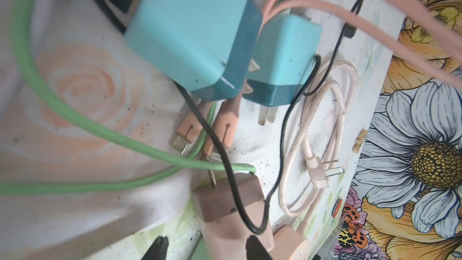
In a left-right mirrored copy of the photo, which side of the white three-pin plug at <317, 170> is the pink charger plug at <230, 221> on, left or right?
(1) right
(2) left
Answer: (1) right
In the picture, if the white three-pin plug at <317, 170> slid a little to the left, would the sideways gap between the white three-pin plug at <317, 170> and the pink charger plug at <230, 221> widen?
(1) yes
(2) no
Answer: (2) no
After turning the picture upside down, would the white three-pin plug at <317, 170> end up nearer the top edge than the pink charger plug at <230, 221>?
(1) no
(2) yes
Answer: (1) no
